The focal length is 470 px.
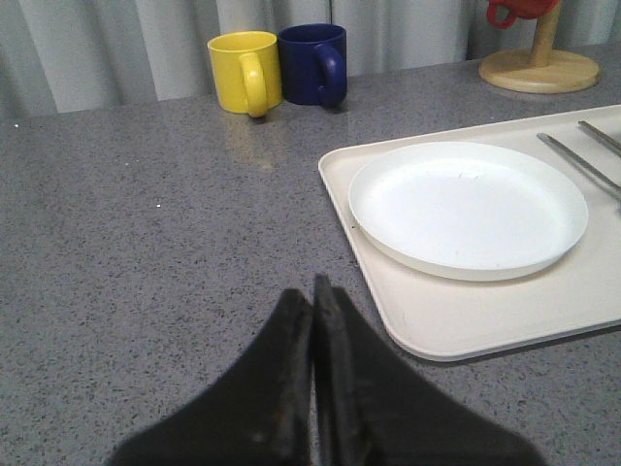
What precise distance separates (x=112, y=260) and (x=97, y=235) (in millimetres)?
44

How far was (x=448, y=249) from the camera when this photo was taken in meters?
0.37

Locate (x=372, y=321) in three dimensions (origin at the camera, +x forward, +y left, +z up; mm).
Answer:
(317, -40, -73)

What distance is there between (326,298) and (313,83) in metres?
0.53

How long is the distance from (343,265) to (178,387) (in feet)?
0.48

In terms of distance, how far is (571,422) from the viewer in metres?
0.25

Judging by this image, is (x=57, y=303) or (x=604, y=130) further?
(x=604, y=130)

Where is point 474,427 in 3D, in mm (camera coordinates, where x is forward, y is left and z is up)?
(63, -22, -28)

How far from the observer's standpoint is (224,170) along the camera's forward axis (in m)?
0.50

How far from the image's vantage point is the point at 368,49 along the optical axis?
71.0 cm

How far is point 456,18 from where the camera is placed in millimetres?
681

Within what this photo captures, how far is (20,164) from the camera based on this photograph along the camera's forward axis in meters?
0.54

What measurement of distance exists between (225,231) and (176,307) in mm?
89

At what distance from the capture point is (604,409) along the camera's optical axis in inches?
10.16

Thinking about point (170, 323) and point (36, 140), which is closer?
point (170, 323)

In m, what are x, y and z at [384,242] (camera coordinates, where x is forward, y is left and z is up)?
(0.356, -0.055, -0.023)

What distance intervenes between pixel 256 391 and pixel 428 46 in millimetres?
706

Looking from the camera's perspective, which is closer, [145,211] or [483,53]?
[145,211]

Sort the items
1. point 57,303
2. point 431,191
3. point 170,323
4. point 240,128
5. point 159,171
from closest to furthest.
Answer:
point 170,323 → point 57,303 → point 431,191 → point 159,171 → point 240,128

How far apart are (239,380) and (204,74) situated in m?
0.66

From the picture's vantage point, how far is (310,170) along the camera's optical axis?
19.22 inches

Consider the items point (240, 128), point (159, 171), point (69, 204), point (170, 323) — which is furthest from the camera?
point (240, 128)

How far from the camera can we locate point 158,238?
0.41m
